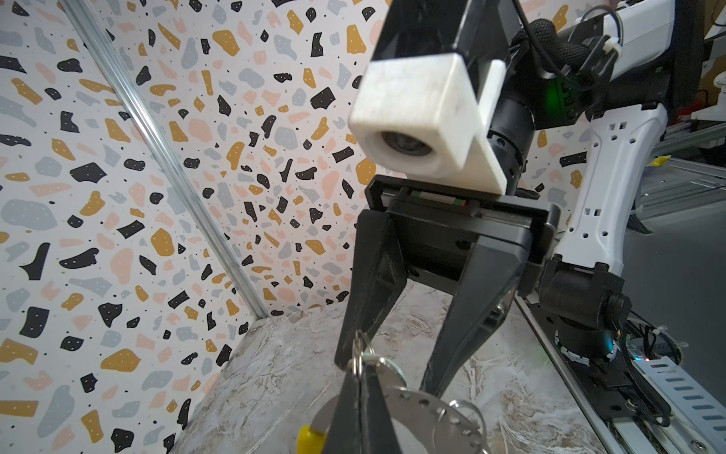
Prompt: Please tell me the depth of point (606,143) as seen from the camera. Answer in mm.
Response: 320 millimetres.

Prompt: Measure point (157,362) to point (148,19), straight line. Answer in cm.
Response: 71.7 centimetres.

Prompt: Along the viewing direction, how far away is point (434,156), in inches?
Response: 3.2 inches.

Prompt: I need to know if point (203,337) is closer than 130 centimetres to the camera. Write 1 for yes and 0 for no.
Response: 1

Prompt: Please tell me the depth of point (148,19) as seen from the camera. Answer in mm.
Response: 573 millimetres.

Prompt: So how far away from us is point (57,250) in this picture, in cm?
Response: 45.1 centimetres.

